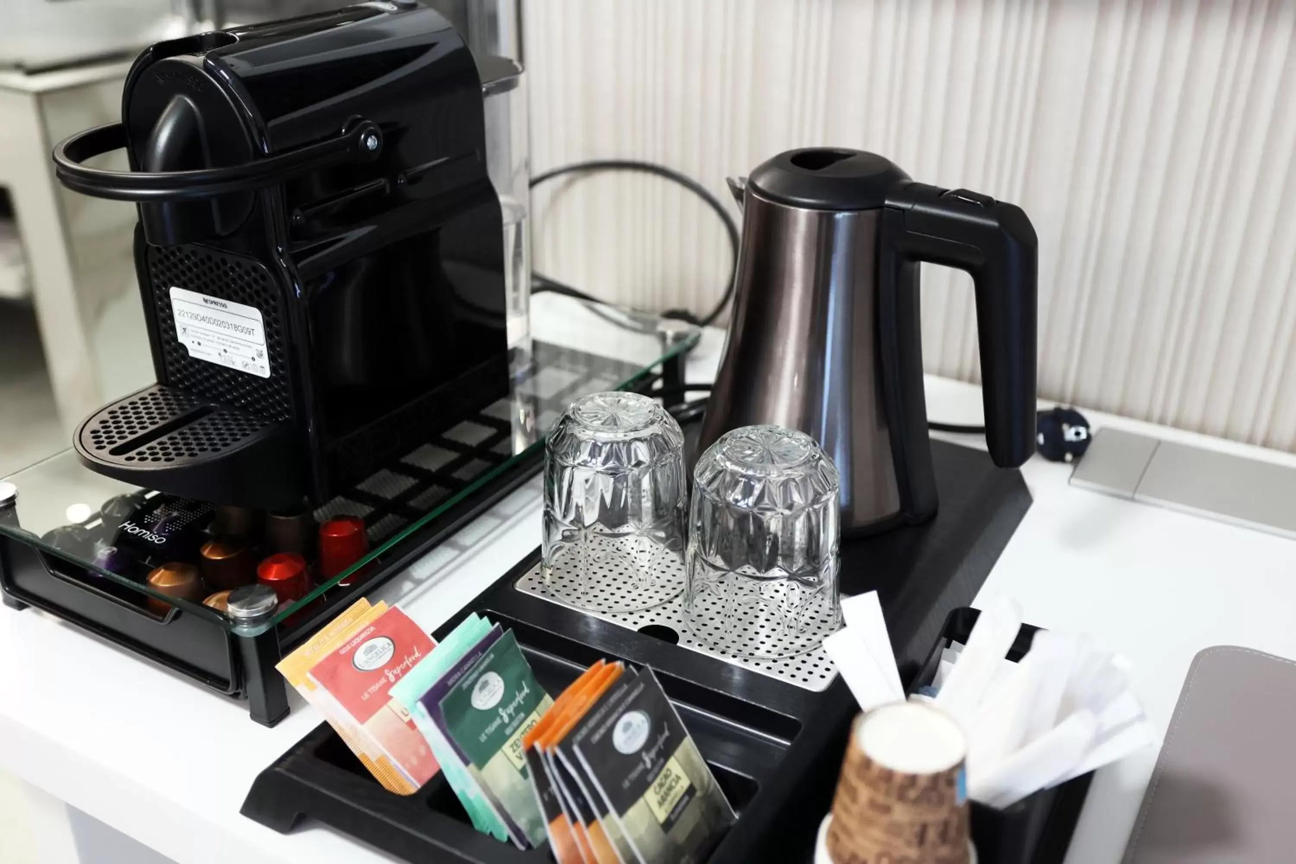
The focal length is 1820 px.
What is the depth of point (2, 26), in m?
1.17
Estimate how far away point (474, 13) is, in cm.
117.6
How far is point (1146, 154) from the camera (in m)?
1.00
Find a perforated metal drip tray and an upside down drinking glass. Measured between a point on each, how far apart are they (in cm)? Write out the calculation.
Perforated metal drip tray: pixel (679, 628), depth: about 81.7 cm
Upside down drinking glass: pixel (763, 545), depth: about 81.7 cm
Difference across the image: about 5.3 cm
Depth difference = 81.7 - 81.7 = 0.0 cm
Distance = sqrt(difference across the image^2 + depth difference^2) = sqrt(5.3^2 + 0.0^2) = 5.3 cm
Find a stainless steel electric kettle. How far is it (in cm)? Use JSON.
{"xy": [870, 322], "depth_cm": 85.7}
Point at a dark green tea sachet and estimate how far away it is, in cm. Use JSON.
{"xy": [500, 727], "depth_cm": 71.3}
